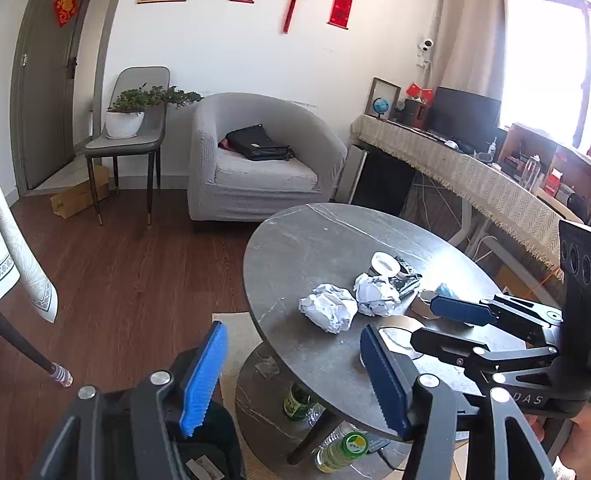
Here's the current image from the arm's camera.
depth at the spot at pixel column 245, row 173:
1095 mm
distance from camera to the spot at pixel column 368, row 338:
109 mm
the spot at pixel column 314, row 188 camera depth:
1257 mm
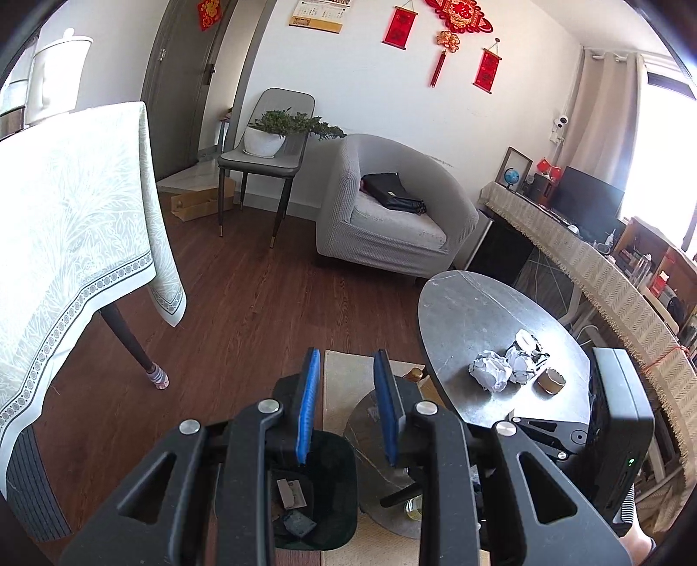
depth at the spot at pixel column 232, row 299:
995 mm
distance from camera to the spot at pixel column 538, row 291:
1524 mm
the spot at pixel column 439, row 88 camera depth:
1245 mm
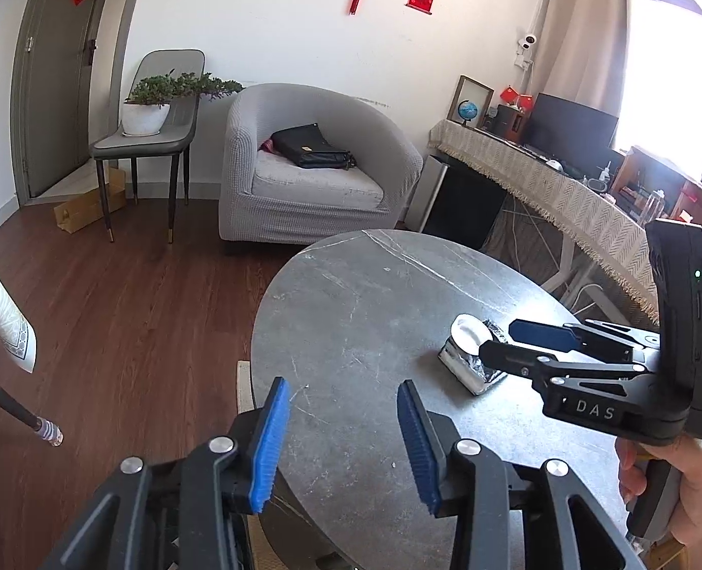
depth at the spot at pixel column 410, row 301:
321 mm
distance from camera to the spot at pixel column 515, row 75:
1410 mm
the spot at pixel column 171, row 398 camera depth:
650 mm
